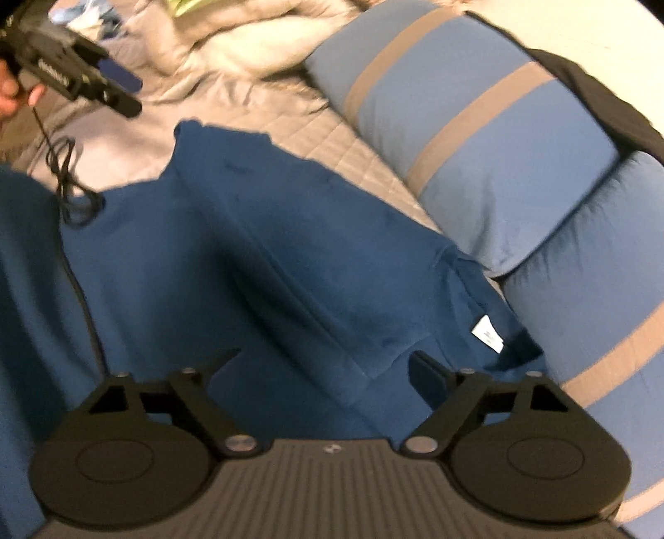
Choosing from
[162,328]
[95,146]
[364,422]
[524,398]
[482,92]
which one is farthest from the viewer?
[482,92]

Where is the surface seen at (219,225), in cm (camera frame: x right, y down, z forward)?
(-8.7, -4.5, 23.0)

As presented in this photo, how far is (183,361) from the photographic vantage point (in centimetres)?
17.1

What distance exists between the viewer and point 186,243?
21.4 centimetres

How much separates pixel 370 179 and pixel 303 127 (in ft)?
0.514

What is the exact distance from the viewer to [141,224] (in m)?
0.206

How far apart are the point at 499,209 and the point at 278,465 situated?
1.293 ft

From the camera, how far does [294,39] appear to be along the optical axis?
1.527 ft

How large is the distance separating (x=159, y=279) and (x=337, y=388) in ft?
0.471

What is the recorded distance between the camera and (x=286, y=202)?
0.279m

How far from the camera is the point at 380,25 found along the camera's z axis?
1.418 ft

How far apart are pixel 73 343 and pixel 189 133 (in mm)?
201

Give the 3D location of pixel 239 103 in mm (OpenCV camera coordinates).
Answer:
(-152, -298, 443)

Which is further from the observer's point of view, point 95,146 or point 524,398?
point 95,146

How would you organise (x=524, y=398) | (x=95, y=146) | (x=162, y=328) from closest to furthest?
1. (x=524, y=398)
2. (x=162, y=328)
3. (x=95, y=146)

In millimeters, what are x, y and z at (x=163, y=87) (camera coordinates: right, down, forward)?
(-282, -331, 395)

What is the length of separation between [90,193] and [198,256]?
12.3cm

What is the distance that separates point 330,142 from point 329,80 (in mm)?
163

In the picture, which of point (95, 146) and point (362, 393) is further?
point (95, 146)

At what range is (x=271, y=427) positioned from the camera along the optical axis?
6.81 inches

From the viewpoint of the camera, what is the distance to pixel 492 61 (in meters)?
0.333

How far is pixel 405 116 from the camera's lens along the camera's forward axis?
16.71 inches
